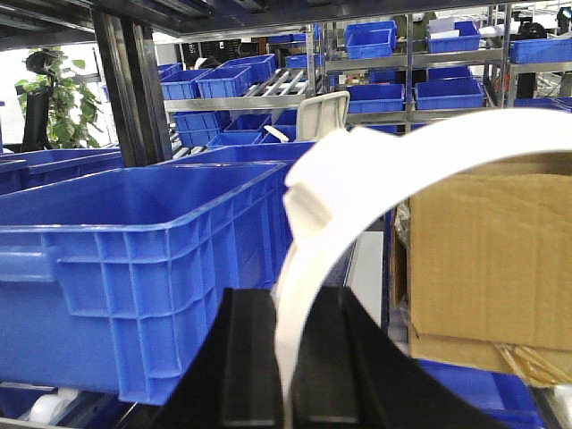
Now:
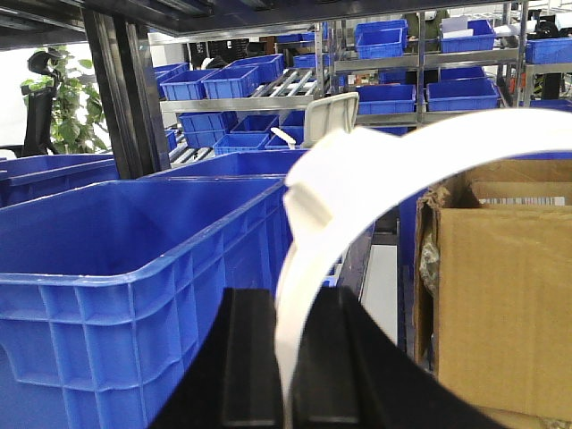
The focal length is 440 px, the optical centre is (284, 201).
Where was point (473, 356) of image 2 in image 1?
[437, 294]
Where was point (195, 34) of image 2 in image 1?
[195, 35]
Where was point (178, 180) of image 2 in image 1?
[185, 167]
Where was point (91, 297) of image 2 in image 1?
[135, 241]
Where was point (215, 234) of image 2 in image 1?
[227, 201]
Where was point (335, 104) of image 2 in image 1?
[326, 102]
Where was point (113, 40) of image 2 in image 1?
[121, 40]
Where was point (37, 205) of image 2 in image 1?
[60, 187]
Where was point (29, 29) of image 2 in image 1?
[38, 29]
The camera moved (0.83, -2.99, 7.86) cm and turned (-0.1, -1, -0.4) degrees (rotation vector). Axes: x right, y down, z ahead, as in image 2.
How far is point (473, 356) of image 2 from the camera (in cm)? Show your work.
In image 1: (437, 294)
Lens distortion: small
Without the rotation = (437, 294) rotated by (0.1, 1, 0.4) degrees = (445, 295)
Disparity in y = 295 - 356 = -61 px
Pixels from centre = 295 - 201 = 94 px
Depth = (focal length * move down - pixels from centre * move ahead) / disparity = (440 * (-2.99) - 94 * 7.86) / (-61) = (-1315.6 - 738.84) / (-61) = -2054.44 / (-61) = 33.7 cm
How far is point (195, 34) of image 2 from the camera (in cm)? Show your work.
In image 1: (195, 35)
Lens distortion: small
Without the rotation = (195, 35) rotated by (0.1, 1, 0.4) degrees = (204, 34)
Disparity in x = 204 - 195 = 9 px, too small to triangulate
Depth ~ 97.5 cm
